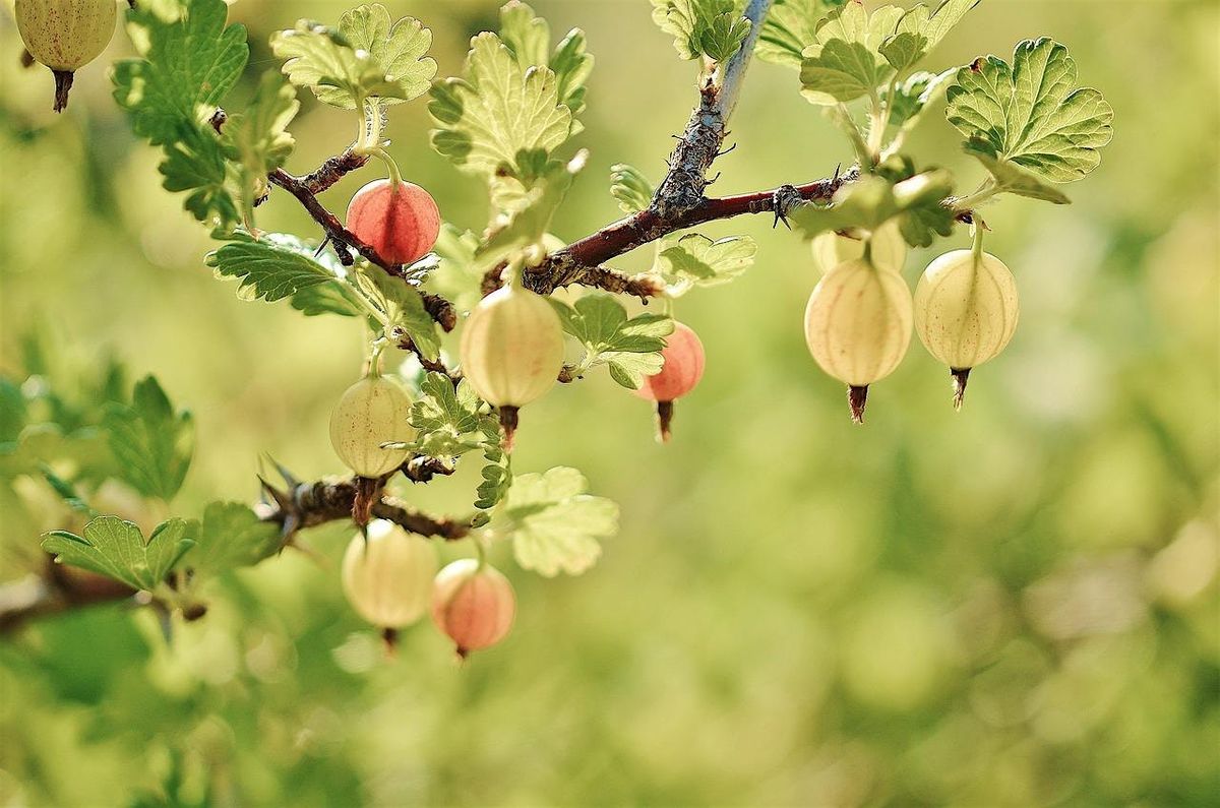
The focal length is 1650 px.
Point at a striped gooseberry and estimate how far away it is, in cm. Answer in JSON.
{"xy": [859, 326], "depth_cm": 24.6}
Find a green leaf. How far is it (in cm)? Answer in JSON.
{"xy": [1031, 113], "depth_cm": 25.0}
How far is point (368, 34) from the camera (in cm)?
26.2
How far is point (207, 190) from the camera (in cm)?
24.4
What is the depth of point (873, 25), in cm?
25.4
